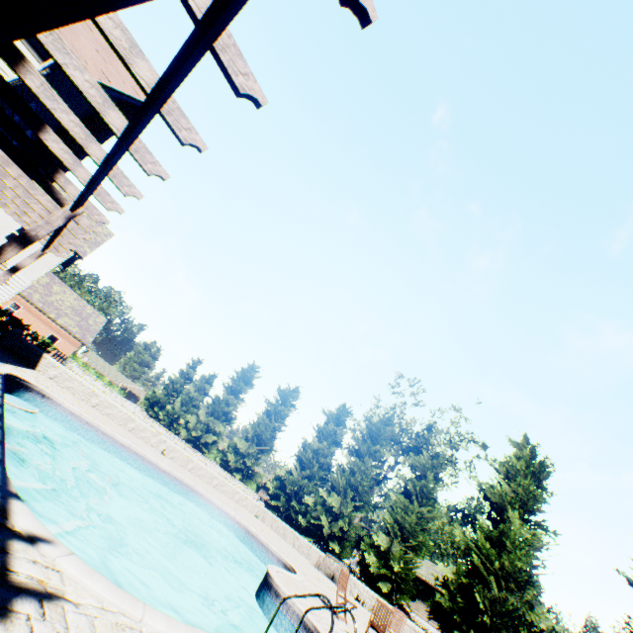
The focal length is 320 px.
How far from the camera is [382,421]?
27562 mm

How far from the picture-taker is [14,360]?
44.9 ft

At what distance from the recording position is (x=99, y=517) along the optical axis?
12.5 metres

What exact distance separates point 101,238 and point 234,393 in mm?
22953

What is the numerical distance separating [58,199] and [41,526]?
4511 millimetres

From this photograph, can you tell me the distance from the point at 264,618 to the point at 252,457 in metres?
23.6

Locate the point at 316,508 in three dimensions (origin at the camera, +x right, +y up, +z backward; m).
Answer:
(0.04, -14.43, -23.73)

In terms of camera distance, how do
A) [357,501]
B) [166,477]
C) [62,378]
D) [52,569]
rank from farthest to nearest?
[357,501]
[62,378]
[166,477]
[52,569]

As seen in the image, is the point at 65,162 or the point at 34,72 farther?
the point at 65,162

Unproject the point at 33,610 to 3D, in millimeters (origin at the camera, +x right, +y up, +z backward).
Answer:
(-2091, -2172, -2336)

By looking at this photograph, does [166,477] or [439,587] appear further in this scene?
[439,587]

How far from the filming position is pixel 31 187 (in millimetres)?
5320

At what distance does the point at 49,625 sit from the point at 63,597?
41 cm

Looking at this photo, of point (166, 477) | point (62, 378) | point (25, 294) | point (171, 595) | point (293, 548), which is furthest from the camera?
point (25, 294)

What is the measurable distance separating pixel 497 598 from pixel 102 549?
62.0 ft

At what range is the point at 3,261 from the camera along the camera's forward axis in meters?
3.94

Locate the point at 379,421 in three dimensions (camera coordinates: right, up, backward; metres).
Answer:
(5.50, -9.22, -27.70)

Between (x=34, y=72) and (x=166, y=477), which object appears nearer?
(x=34, y=72)

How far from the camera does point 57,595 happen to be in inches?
104

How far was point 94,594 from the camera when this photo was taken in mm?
2971

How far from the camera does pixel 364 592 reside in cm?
1762

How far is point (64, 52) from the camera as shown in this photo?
8.17ft

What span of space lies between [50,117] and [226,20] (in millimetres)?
13156
